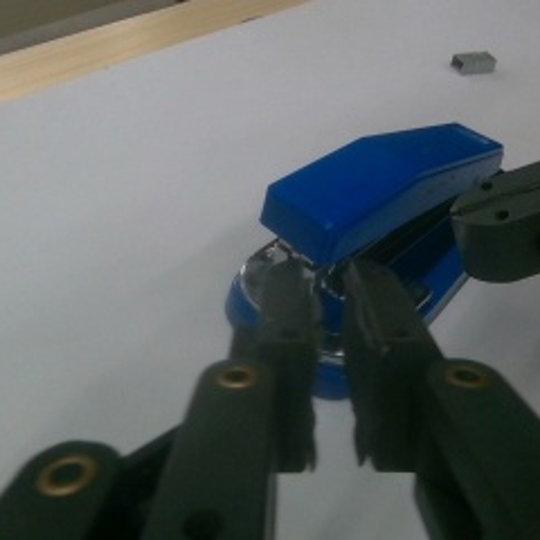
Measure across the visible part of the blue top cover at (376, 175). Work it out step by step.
Physical size ≈ 2.7 cm
Opposite edges: (358, 140), (401, 221)
Size in the image = √((401 - 358)² + (221 - 140)²) = 92 px
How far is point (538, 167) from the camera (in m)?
0.123
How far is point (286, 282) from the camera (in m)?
0.085
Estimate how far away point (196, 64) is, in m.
0.290
